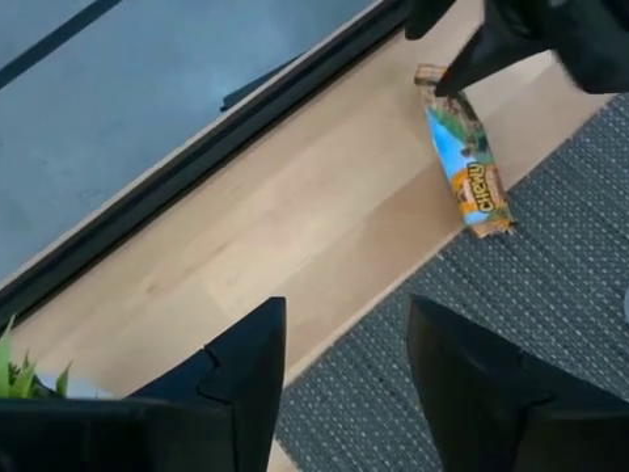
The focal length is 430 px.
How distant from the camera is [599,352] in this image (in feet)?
0.90

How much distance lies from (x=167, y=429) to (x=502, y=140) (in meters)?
0.33

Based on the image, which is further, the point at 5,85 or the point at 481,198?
the point at 5,85

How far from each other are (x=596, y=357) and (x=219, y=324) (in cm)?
24.3

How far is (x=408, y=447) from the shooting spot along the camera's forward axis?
0.26 meters

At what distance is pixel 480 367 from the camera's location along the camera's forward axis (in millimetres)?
68

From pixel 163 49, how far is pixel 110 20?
0.21 metres

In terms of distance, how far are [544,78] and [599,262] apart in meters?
0.14

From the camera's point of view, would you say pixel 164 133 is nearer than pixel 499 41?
No

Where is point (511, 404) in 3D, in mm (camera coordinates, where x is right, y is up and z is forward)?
(27, -23, 59)

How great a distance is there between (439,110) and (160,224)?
0.22m

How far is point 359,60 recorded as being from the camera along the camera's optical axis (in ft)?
1.11

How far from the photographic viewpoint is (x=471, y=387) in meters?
0.07

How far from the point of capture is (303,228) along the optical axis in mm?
305

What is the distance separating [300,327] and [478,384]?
0.22 m

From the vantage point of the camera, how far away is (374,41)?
33.8 cm

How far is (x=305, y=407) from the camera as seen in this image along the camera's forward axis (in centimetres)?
27.1

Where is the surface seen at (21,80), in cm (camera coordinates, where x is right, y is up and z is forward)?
(-87.3, 46.2, 121.3)

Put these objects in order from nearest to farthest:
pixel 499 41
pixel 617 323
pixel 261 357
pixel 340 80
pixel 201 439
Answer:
pixel 201 439 → pixel 261 357 → pixel 499 41 → pixel 617 323 → pixel 340 80

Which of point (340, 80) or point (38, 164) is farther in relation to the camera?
point (38, 164)

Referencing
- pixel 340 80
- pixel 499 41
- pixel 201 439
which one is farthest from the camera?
pixel 340 80

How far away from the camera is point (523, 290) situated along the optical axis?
0.29 meters

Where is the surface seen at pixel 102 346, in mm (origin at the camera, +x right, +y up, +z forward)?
(-147, -77, 285)
